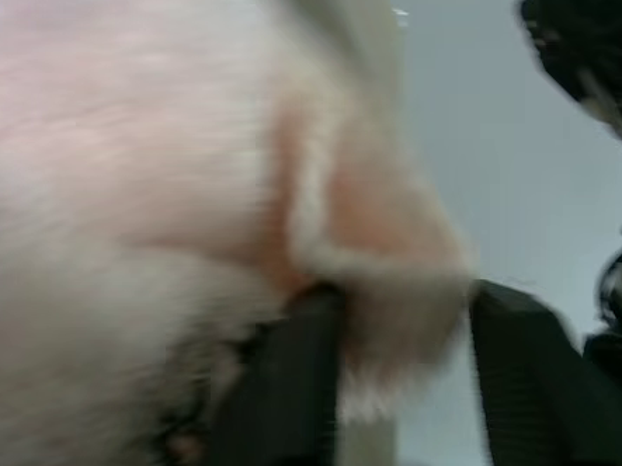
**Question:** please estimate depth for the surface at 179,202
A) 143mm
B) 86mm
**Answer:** B

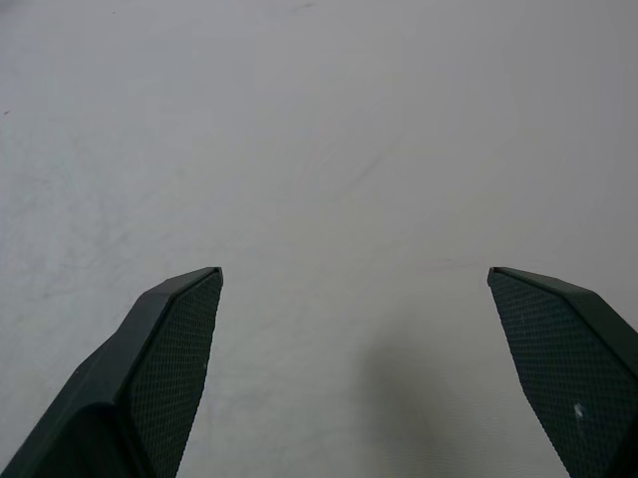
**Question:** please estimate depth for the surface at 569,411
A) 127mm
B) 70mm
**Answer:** B

